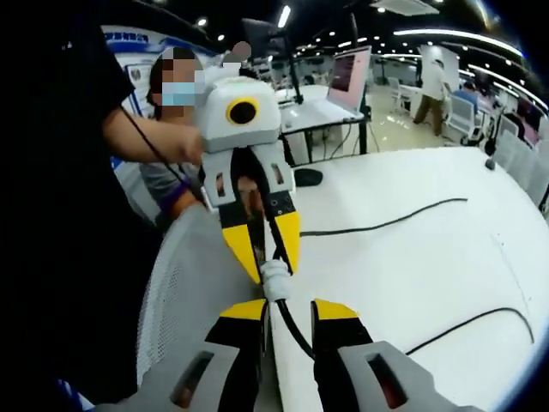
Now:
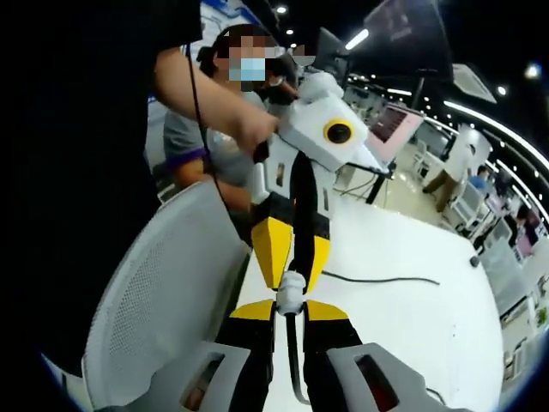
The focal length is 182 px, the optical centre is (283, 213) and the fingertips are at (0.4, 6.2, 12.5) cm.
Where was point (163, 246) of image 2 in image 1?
[176, 281]
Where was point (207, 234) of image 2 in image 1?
[214, 252]
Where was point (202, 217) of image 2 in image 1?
[202, 239]
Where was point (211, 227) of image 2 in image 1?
[215, 244]
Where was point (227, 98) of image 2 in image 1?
[169, 130]
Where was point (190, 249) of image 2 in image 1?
[202, 272]
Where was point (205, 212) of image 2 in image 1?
[202, 233]
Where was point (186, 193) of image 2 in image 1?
[177, 225]
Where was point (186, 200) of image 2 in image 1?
[180, 231]
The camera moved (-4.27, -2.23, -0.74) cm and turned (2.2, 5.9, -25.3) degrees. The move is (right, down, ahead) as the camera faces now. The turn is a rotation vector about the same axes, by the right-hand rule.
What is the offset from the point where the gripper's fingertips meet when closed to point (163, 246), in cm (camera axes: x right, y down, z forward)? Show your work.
Match in image 1: (176, 281)
Lens distortion: too large to triangulate
Estimated depth ≈ 21.0 cm
Right of the camera ≈ -16.7 cm
Down from the camera ≈ 4.7 cm
From the fingertips = (right, down, depth) - fingertips = (-16.7, 4.7, 21.0) - (0.4, 6.2, 12.5) = (-17.1, -1.5, 8.5) cm
Between the fingers? no
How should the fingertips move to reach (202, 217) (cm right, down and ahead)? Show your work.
Match in image 1: (202, 239)
Lens distortion: too large to triangulate
Estimated depth ≈ 28.2 cm
Right of the camera ≈ -13.4 cm
Down from the camera ≈ 0.7 cm
From the fingertips = (right, down, depth) - fingertips = (-13.4, 0.7, 28.2) - (0.4, 6.2, 12.5) = (-13.8, -5.5, 15.7) cm
Between the fingers? no
